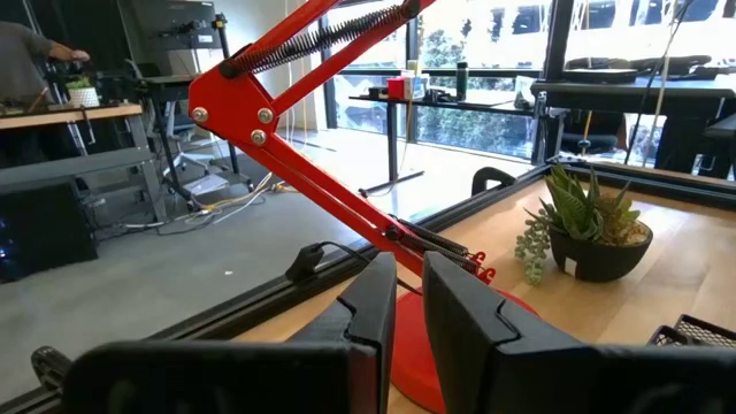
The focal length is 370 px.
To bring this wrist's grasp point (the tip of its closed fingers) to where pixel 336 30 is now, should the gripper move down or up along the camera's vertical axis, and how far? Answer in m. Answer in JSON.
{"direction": "up", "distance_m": 0.126}

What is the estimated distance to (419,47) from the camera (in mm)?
4050

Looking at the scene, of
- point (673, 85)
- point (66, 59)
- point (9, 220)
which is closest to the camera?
point (673, 85)

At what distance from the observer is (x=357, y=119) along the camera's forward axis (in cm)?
489.3

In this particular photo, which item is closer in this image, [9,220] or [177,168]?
[9,220]

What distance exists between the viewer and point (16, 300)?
1.905 meters

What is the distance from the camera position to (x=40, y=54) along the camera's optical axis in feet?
7.737

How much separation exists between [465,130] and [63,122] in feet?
10.947

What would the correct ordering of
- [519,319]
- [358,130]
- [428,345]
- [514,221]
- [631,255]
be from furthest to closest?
[358,130]
[514,221]
[631,255]
[428,345]
[519,319]

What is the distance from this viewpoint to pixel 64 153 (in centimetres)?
251.5

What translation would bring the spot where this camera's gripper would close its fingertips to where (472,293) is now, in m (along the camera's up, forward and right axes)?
(0.001, -0.031, 0.011)

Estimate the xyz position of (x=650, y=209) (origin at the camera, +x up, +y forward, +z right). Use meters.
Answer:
(0.001, 0.570, 0.432)

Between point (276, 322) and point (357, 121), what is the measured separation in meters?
4.715

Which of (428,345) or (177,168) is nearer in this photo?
(428,345)

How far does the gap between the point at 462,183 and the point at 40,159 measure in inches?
121.78

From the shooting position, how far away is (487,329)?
64 millimetres

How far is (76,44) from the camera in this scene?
101.53 inches

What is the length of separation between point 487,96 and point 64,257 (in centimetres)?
290.5

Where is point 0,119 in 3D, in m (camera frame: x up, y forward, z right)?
(0.508, 2.051, -2.060)

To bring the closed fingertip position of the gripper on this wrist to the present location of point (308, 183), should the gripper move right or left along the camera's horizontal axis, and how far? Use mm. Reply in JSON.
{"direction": "left", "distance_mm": 52}

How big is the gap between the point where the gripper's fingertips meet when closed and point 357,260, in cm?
34.4

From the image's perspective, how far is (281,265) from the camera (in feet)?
6.954

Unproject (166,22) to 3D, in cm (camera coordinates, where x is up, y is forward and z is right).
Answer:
(135.6, 265.3, -147.9)

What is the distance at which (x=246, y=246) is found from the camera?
2341 mm

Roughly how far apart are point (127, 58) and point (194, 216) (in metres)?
1.274

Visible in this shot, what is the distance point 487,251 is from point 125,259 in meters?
2.457

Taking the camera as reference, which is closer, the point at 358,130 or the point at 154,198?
the point at 154,198
